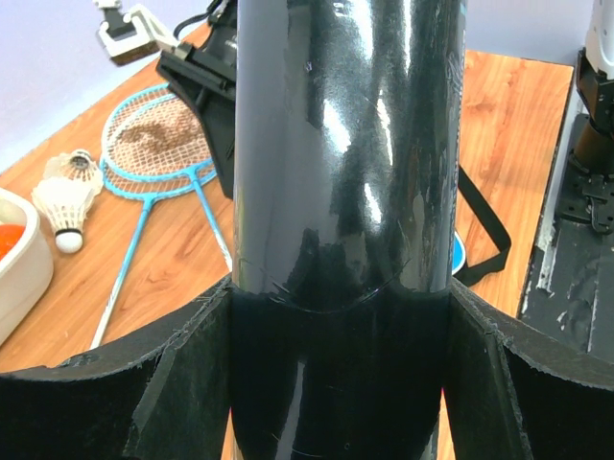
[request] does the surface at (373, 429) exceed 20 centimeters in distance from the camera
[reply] no
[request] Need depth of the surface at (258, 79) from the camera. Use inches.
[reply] Looks like 4.0 inches.
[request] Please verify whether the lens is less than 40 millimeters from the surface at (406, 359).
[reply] no
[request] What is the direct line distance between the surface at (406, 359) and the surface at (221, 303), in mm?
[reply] About 53 millimeters.
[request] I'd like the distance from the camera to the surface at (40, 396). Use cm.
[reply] About 5.1 centimeters from the camera.
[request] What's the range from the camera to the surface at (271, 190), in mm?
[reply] 101 millimeters.
